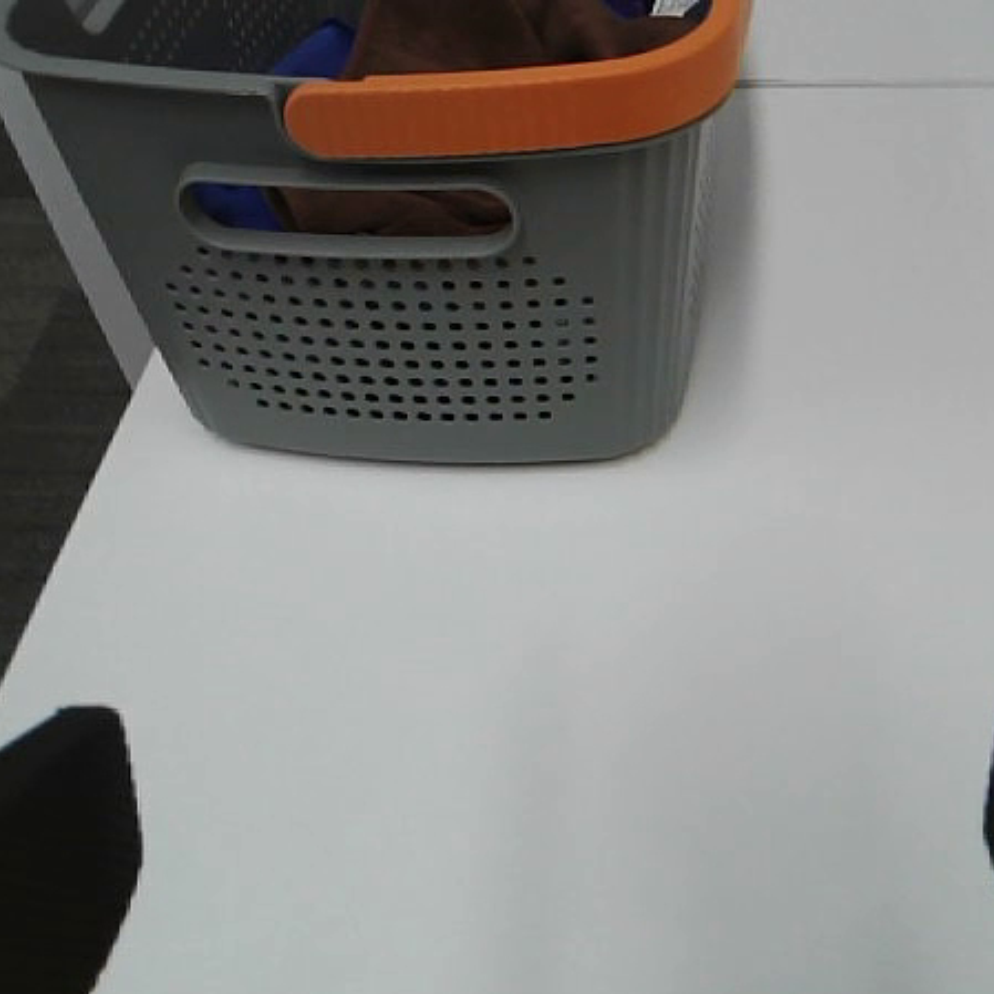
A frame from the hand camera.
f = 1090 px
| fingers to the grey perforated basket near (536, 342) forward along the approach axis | 12.6 in |
